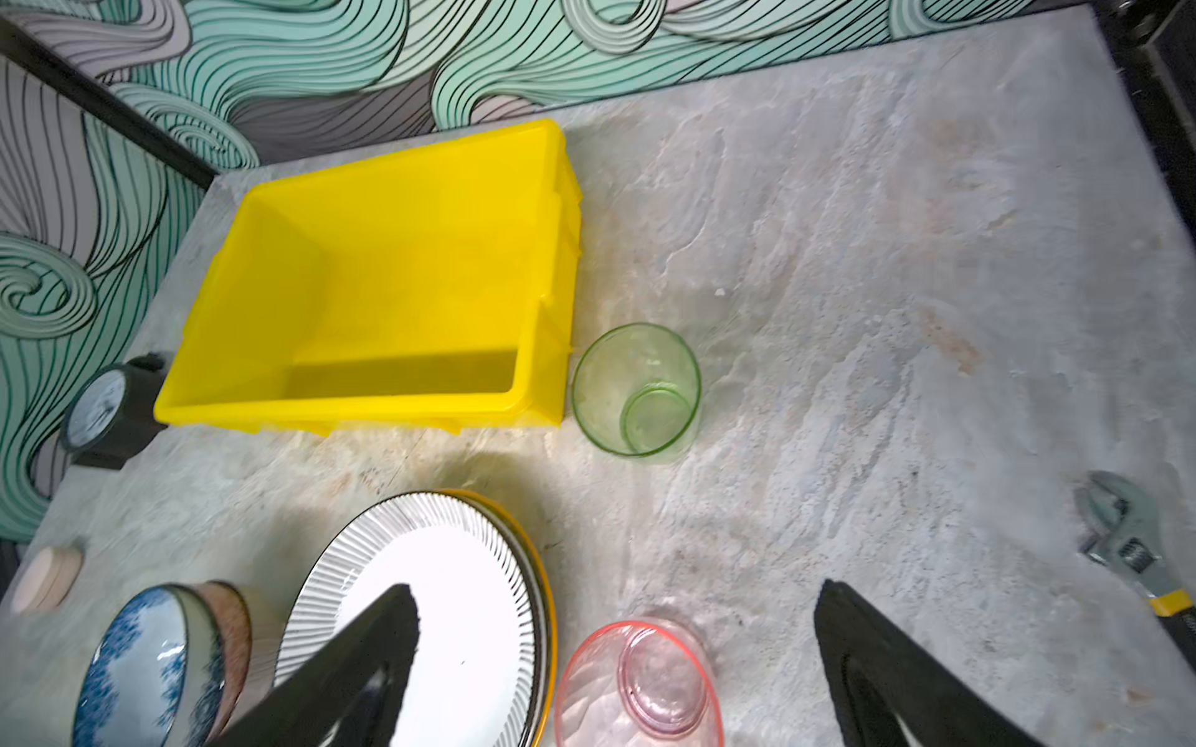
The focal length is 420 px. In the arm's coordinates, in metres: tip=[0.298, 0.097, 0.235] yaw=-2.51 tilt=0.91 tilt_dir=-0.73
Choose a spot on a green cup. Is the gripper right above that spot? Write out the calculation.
Green cup: pixel (637, 380)
Spot straight below the gripper: (694, 577)
Error right in the picture ≈ -0.031 m
Error up in the picture ≈ 0.134 m
Picture right, in the arm's axes = (cos(yaw), sin(yaw)) = (cos(-2.51), sin(-2.51)) = (-0.807, -0.590)
Picture up, in the arm's axes = (-sin(yaw), cos(yaw)) = (0.590, -0.807)
Move = error right × picture right + error up × picture up = -0.031 × (-0.807, -0.590) + 0.134 × (0.590, -0.807) = (0.104, -0.090) m
New position = tip + move = (0.298, 0.097) + (0.104, -0.090) = (0.402, 0.007) m
Distance to move = √(0.104² + (-0.090)²) = 0.138 m
Lined up (within 0.02 m)? 0.138 ≥ 0.02, so no
